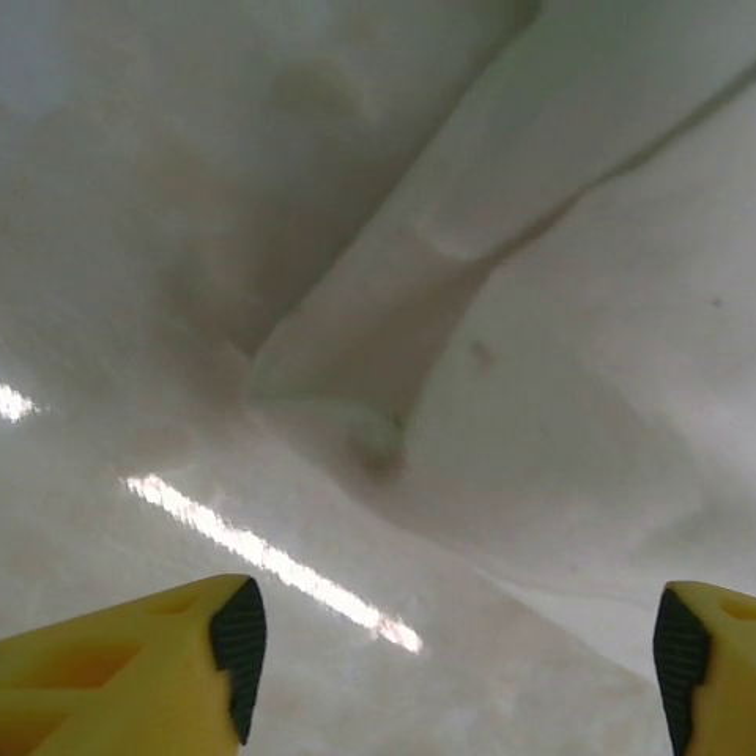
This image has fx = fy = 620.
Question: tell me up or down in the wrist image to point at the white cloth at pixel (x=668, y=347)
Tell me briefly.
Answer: Direction: up.

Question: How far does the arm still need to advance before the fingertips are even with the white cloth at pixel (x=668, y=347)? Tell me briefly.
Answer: About 63 mm, forward only.

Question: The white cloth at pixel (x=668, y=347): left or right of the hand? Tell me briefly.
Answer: Right for the white cloth at pixel (x=668, y=347).

